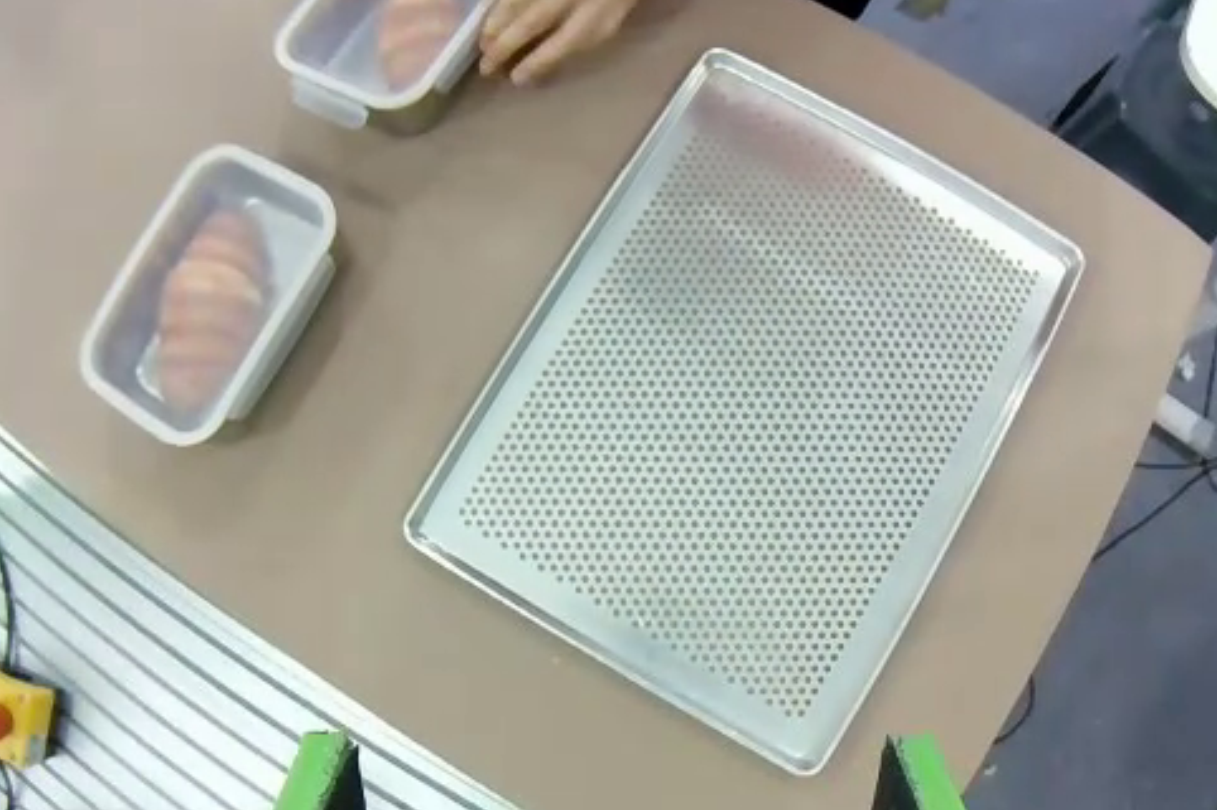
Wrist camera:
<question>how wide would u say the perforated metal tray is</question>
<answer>approximately 30.9cm</answer>
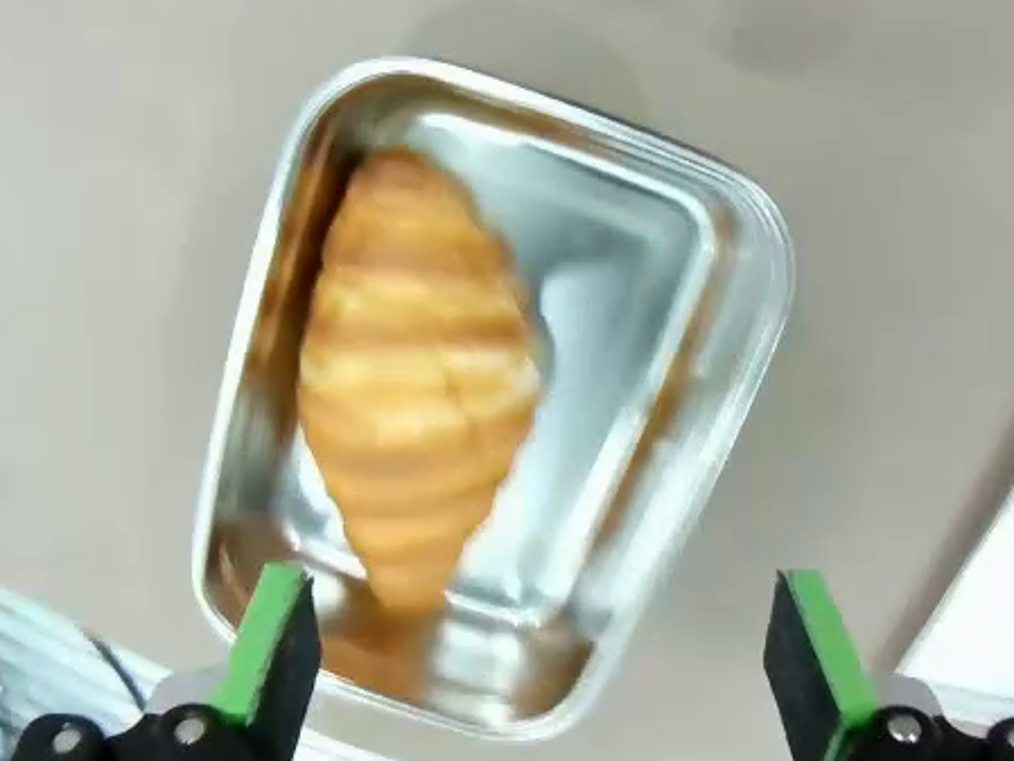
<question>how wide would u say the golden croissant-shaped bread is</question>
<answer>approximately 6.8cm</answer>
